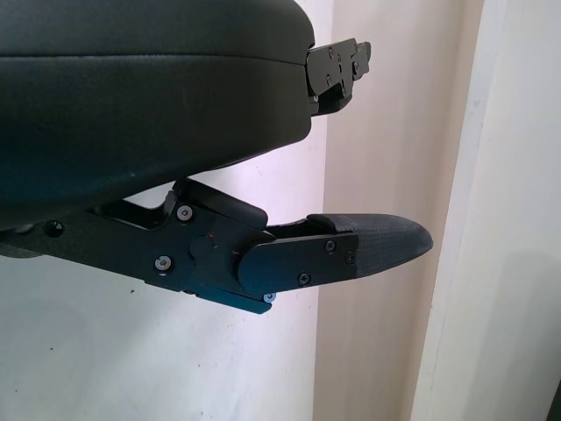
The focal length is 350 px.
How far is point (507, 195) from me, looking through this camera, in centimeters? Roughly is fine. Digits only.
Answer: 56
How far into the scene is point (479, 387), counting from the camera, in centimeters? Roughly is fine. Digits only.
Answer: 67
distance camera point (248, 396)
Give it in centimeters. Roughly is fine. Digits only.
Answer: 34
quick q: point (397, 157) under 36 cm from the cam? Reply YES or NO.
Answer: NO.
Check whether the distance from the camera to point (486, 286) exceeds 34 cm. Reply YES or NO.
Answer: YES.
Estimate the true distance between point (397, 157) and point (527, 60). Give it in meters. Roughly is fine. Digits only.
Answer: 0.23
